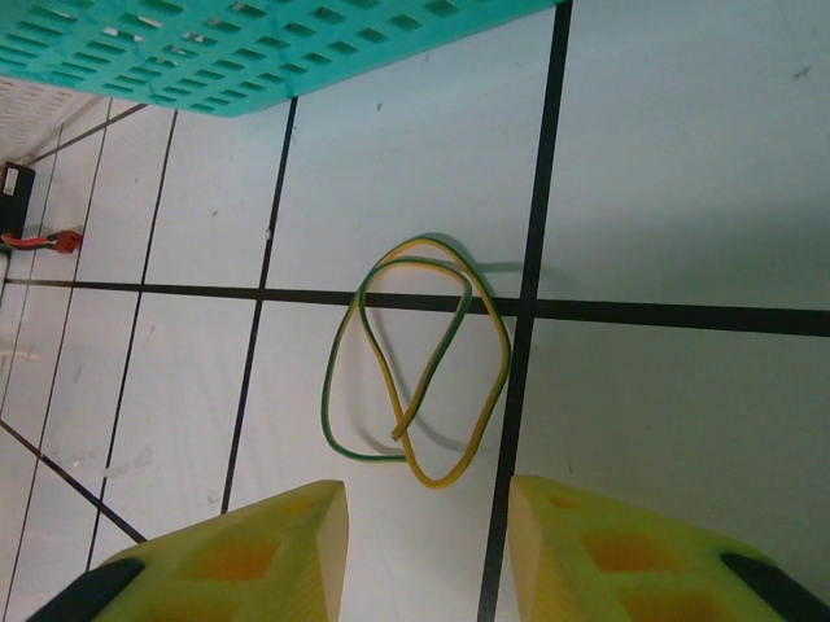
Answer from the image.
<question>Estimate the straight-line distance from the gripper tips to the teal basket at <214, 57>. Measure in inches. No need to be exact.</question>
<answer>5 inches</answer>
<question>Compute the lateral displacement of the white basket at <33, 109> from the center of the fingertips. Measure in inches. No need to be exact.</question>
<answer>10 inches left</answer>
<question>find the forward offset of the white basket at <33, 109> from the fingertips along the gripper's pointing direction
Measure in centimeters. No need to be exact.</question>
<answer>27 centimeters</answer>
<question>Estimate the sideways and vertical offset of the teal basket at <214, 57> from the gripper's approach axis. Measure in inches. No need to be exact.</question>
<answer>2 inches left and 3 inches up</answer>
